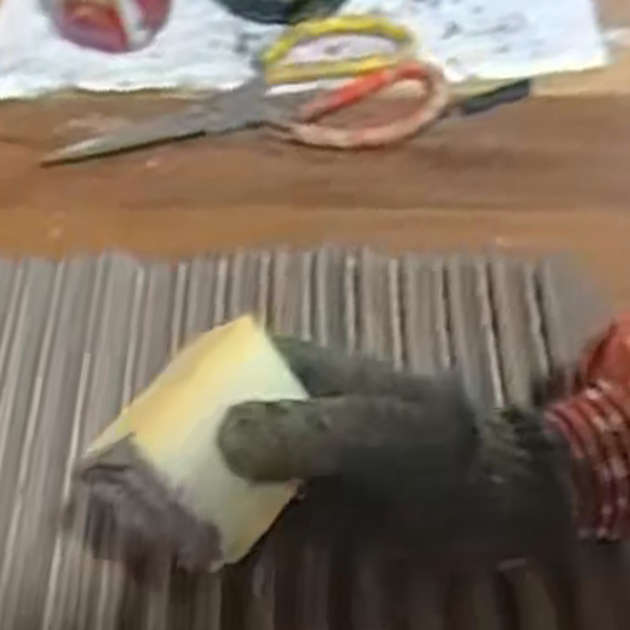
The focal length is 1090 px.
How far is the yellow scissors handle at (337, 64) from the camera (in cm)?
68.7
